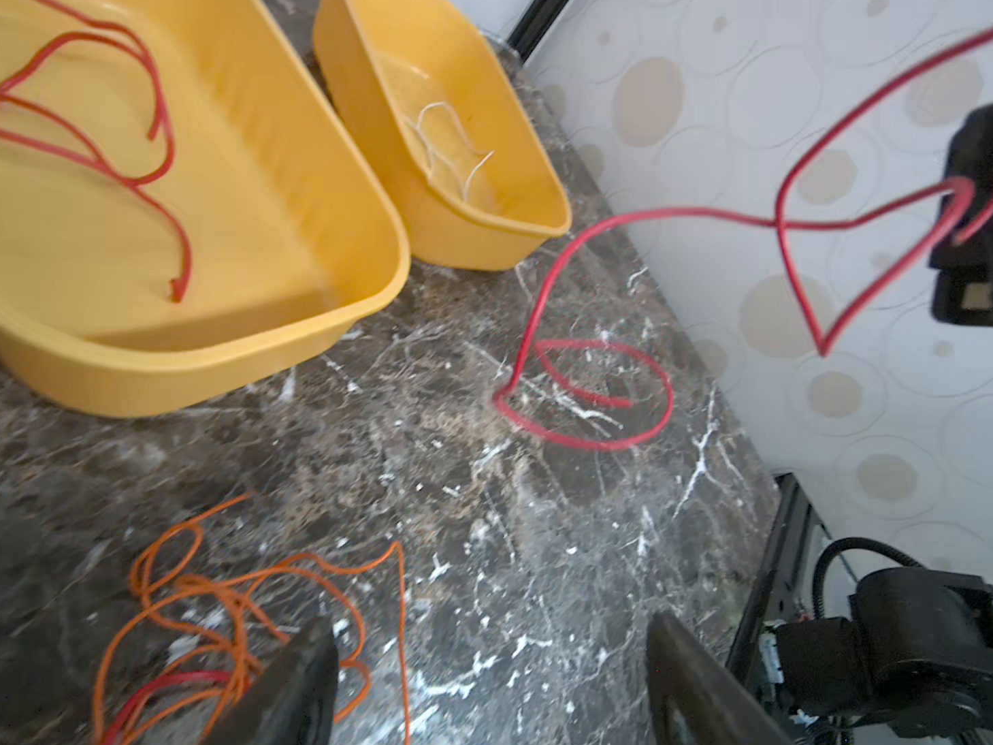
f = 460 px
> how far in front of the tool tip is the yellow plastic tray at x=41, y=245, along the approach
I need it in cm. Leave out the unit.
12.9
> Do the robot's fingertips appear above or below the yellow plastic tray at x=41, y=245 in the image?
below
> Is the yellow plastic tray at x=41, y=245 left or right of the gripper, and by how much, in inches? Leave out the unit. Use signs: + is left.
+7.1
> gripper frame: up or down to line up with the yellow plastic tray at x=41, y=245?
up
